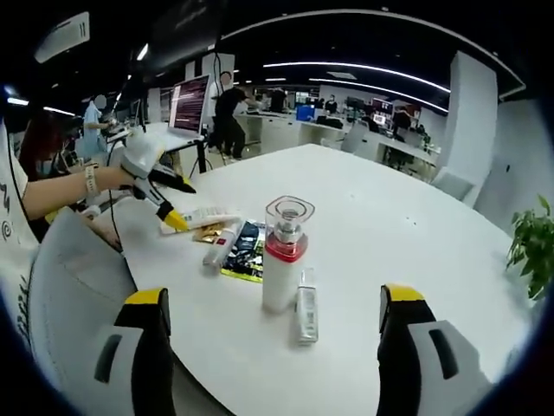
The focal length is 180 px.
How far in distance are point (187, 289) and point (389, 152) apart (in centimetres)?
331.0

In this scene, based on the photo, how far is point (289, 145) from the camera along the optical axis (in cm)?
277.0

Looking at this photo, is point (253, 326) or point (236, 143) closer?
point (253, 326)

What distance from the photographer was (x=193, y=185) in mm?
558

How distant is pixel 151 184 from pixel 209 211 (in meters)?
0.151

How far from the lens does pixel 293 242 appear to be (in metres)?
0.171

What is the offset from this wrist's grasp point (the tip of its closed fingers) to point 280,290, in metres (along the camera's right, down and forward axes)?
(-0.005, 0.041, 0.071)

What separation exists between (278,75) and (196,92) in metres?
5.549

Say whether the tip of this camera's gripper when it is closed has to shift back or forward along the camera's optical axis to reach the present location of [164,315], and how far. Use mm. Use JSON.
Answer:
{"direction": "back", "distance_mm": 56}

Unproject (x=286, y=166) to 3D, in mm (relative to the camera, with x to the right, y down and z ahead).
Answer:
(52, -171, 739)

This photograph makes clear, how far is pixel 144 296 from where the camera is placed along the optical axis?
77 mm

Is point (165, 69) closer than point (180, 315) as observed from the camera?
No

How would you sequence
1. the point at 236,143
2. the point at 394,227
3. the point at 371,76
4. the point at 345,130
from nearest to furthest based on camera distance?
the point at 394,227 → the point at 345,130 → the point at 236,143 → the point at 371,76

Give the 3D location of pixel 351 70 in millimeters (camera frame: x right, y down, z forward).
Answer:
(2401, -4259, 4085)

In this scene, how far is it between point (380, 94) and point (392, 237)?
19.498 feet

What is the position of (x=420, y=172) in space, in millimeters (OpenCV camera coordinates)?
(2621, -636, 2466)

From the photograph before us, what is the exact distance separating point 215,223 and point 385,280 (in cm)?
36.8

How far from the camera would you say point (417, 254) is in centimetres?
32.8

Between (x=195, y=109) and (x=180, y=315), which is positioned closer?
(x=180, y=315)

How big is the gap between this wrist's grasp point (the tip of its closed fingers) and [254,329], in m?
0.140

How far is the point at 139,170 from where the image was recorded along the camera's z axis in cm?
24.1

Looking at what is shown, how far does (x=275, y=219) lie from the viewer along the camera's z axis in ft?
0.548

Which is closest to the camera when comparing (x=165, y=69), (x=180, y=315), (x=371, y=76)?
(x=180, y=315)

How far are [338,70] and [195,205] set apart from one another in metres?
6.266

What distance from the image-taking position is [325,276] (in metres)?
0.292

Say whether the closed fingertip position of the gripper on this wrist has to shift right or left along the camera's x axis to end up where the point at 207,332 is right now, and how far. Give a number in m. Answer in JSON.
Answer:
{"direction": "left", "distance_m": 0.102}

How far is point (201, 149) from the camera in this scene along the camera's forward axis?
2.524 ft
